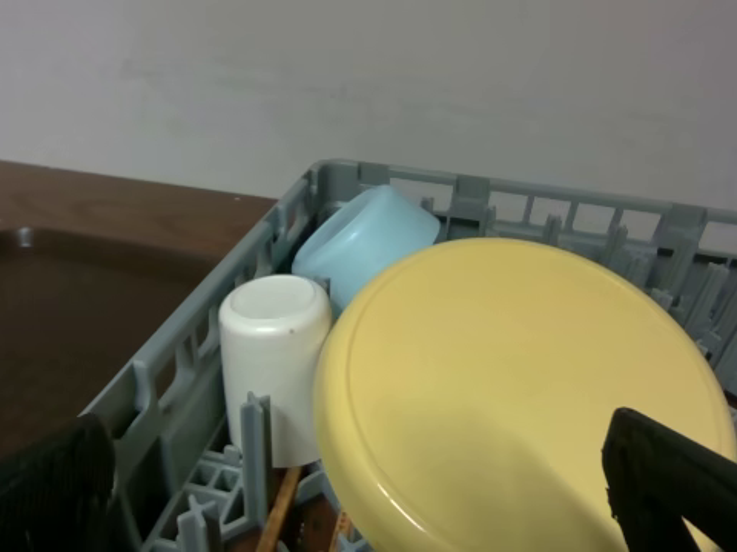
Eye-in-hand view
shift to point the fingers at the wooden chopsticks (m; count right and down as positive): -0.038, +0.141
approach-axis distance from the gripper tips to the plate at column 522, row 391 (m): 0.099
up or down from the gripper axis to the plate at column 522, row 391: down
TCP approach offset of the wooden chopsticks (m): 0.103
